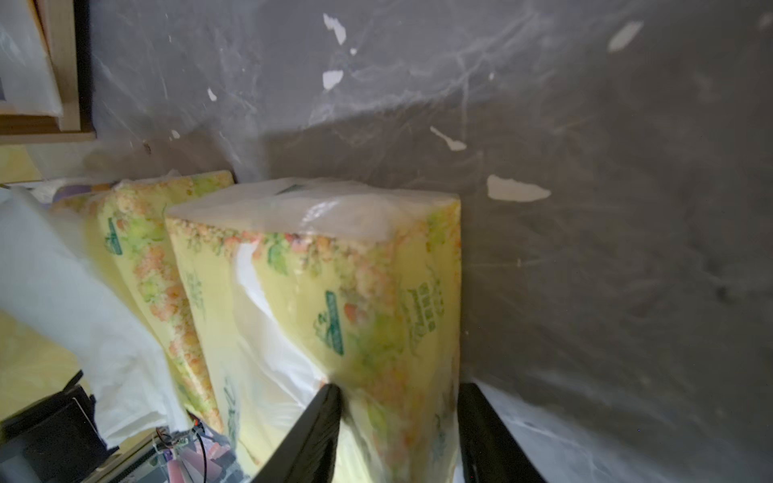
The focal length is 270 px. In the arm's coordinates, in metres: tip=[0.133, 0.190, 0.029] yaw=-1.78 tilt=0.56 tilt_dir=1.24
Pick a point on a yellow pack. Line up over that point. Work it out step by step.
Yellow pack: at (334, 271)
Where the gripper would land: (396, 397)
Error right in the image ≈ -0.009 m
Error up in the image ≈ 0.051 m
Image right, in the arm's axes = (cos(yaw), sin(yaw)) = (cos(-1.78), sin(-1.78)) = (-0.208, -0.978)
Image up, in the arm's axes = (-sin(yaw), cos(yaw)) = (0.978, -0.208)
Move = error right × image right + error up × image up = -0.009 × (-0.208, -0.978) + 0.051 × (0.978, -0.208) = (0.052, -0.002) m
New position = tip + move = (0.133, 0.190) + (0.052, -0.002) = (0.185, 0.188) m
Distance to move = √(0.052² + (-0.002)²) = 0.052 m
Lined up before the move (within 0.02 m)? 0.052 ≥ 0.02, so no
